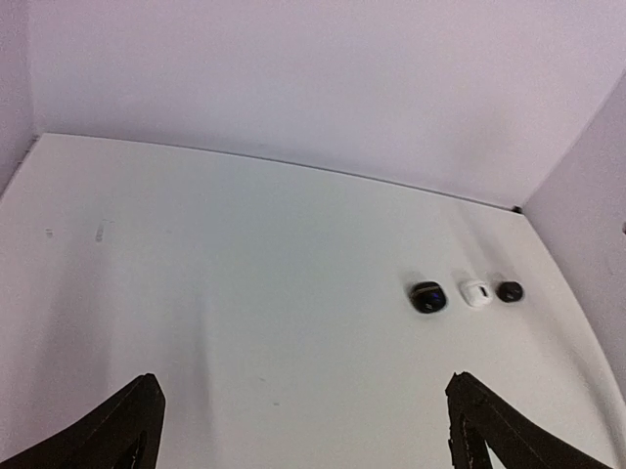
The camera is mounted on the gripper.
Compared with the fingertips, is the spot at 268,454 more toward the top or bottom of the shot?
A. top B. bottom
B
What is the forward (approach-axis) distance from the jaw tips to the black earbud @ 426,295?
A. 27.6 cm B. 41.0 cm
A
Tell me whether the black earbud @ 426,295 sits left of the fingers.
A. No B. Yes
A
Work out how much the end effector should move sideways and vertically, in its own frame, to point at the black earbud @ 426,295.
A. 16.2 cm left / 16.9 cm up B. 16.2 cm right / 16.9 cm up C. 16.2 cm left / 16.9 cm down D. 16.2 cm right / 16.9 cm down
D
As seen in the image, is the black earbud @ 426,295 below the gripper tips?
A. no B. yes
A
